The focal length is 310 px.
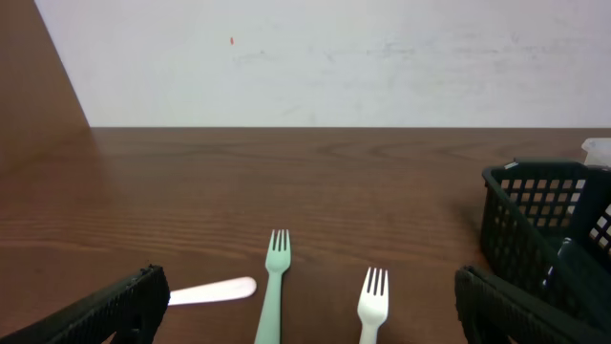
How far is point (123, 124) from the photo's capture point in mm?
654

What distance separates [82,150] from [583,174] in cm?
74.2

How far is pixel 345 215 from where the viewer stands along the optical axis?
38.4 cm

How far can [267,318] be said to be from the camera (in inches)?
10.42

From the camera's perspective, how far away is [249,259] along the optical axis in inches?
12.90

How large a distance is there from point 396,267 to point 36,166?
0.600 meters

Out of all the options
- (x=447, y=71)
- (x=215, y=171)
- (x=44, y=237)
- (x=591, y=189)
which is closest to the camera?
(x=591, y=189)

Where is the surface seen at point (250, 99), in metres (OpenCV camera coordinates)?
(-0.112, -0.141, 0.602)

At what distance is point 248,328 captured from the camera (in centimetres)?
26.1

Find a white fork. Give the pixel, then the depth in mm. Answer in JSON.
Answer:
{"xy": [372, 301], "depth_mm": 276}

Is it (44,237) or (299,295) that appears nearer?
(299,295)

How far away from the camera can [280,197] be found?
42.1 cm

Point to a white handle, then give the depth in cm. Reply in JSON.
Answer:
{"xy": [215, 290], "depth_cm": 28.9}

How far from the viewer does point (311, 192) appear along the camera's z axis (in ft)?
1.401

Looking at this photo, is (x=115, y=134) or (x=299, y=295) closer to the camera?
(x=299, y=295)

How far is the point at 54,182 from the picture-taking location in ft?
1.566

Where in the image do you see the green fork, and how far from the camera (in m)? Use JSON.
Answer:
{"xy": [274, 288], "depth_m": 0.291}

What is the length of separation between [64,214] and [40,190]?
9.8cm

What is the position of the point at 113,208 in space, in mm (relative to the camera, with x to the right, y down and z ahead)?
(-261, 48, 411)

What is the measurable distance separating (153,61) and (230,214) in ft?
1.225
